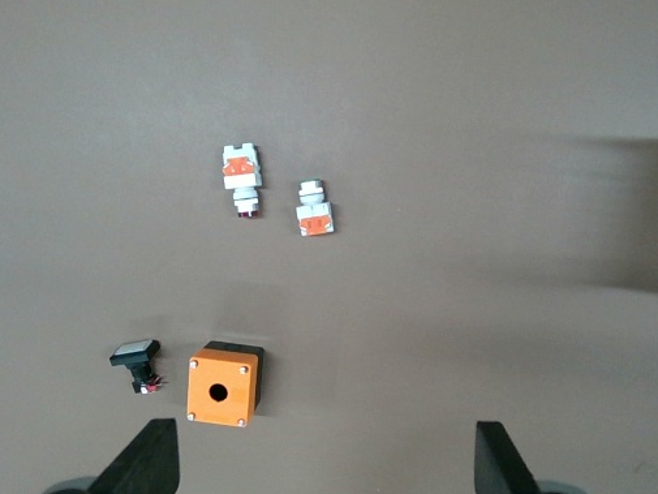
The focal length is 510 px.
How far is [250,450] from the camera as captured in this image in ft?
2.140

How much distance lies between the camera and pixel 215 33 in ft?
1.952

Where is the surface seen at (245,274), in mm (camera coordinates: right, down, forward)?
(-101, 34, 625)

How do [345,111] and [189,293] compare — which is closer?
[345,111]

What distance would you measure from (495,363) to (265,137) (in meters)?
0.389

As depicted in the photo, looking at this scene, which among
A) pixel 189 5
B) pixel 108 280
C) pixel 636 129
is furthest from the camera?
pixel 108 280

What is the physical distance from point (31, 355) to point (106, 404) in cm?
11.5

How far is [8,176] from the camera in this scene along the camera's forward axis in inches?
25.30

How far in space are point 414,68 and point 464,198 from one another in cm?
16.0

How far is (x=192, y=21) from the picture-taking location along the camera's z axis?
1.957ft

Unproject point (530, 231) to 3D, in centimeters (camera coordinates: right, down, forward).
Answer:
(23.8, -1.8, 58.1)

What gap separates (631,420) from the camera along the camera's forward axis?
1.946 feet

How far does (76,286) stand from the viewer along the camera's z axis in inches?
25.62

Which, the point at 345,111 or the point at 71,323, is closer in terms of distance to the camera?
the point at 345,111

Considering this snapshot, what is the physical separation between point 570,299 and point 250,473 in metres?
0.460

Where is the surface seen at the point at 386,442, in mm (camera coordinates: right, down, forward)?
(73, 248, 631)

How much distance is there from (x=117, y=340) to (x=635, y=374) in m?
0.645

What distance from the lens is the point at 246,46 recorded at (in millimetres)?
593

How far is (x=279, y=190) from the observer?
23.96 inches

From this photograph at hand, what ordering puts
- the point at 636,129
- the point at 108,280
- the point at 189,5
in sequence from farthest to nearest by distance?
the point at 108,280, the point at 189,5, the point at 636,129

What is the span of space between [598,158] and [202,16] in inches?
19.09

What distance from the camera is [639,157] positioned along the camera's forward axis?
1.831 ft
